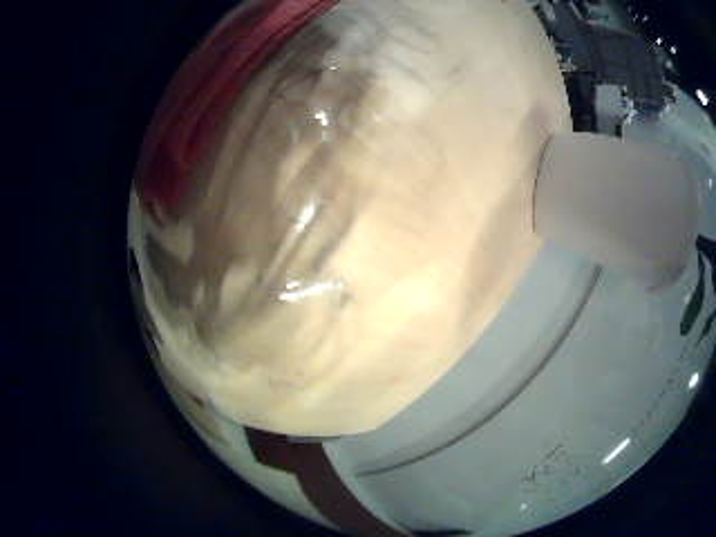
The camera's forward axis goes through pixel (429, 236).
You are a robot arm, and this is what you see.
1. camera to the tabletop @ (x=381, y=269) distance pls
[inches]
4.0in
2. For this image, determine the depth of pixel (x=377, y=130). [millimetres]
71mm
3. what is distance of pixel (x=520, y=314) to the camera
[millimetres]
596mm
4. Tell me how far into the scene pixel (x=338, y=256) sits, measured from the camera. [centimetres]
8.3cm
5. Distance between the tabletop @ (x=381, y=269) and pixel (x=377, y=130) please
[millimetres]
79mm
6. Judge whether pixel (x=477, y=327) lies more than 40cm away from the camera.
no
